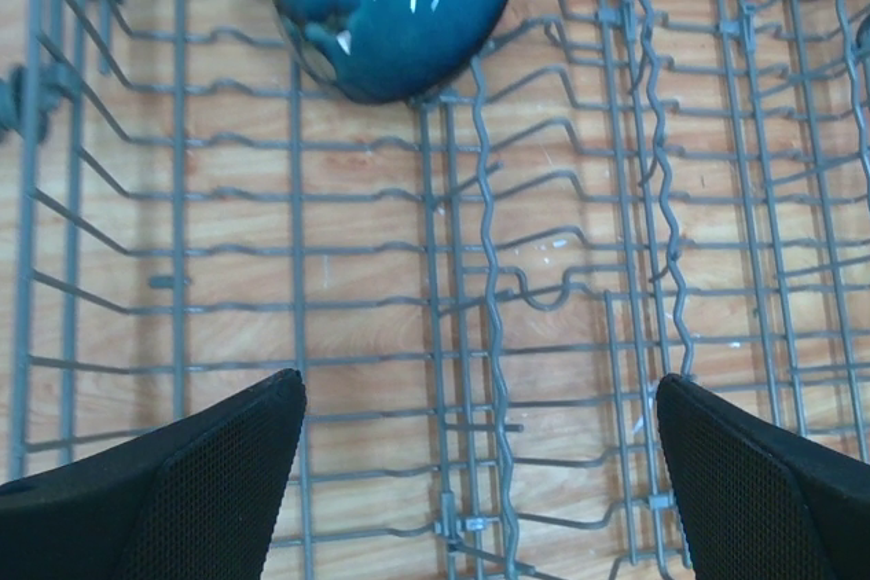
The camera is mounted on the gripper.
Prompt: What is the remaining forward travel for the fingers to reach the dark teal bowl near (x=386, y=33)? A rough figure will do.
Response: About 17 cm along the axis.

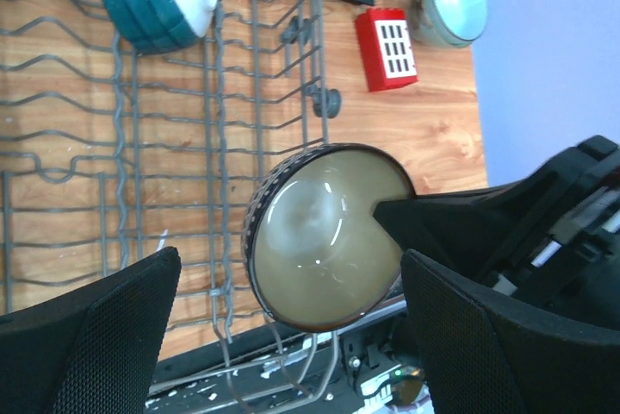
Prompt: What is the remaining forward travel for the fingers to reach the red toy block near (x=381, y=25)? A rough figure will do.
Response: About 40 cm along the axis.

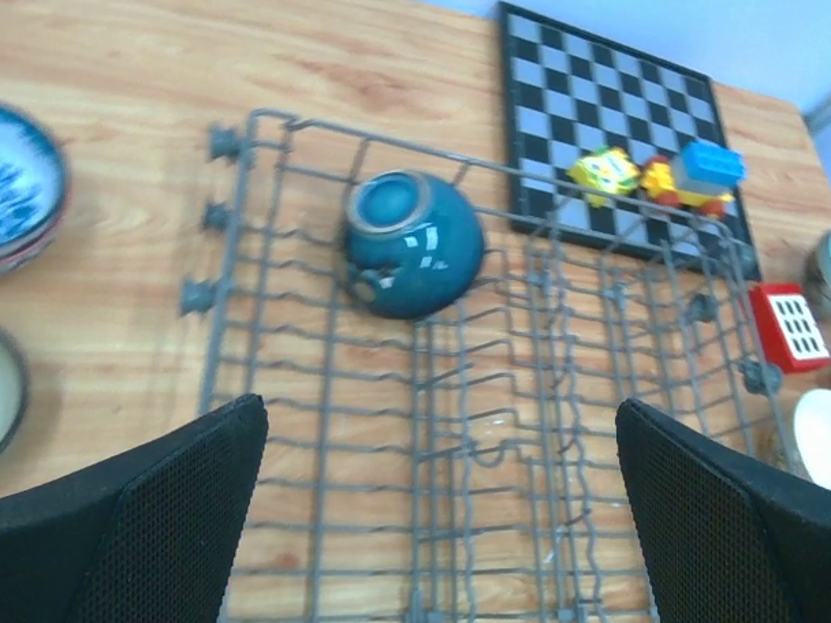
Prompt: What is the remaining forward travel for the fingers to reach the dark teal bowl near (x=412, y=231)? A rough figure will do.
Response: About 24 cm along the axis.

